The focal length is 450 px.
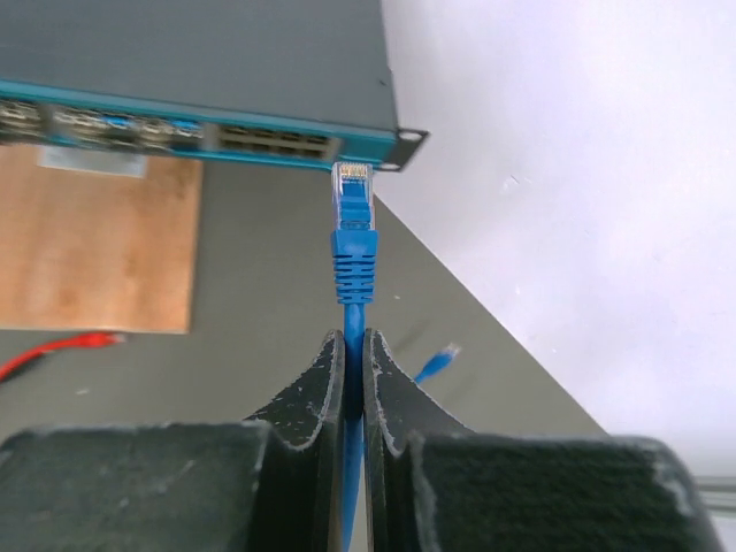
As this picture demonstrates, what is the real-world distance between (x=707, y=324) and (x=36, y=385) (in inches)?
24.34

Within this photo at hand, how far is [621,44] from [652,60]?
2.5 cm

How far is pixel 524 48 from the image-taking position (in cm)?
37.1

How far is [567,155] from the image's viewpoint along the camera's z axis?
1.328 feet

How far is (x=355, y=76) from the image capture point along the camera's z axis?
24.3cm

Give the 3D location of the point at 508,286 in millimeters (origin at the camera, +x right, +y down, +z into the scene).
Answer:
(174, 9, 555)

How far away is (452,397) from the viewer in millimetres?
538

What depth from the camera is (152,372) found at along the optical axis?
0.437 metres

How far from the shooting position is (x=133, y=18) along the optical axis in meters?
0.212

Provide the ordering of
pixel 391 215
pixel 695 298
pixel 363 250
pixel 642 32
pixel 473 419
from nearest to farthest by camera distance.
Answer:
pixel 363 250 → pixel 642 32 → pixel 695 298 → pixel 473 419 → pixel 391 215

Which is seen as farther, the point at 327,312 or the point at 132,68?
the point at 327,312

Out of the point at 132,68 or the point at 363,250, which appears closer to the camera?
the point at 363,250

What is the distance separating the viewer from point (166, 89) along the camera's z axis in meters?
0.206

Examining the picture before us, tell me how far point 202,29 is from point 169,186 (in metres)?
0.313

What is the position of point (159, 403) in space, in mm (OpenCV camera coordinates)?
(-200, 118, 429)

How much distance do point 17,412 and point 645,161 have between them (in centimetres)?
57.5

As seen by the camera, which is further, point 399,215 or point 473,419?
point 399,215

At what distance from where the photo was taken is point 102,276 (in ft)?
1.458

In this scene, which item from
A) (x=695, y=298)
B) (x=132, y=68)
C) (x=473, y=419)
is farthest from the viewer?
(x=473, y=419)

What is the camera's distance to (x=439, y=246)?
594mm

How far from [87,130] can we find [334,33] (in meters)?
0.136

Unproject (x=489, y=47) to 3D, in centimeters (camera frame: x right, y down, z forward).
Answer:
(10.6, -20.3, 39.0)

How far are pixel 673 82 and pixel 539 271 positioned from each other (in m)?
0.234
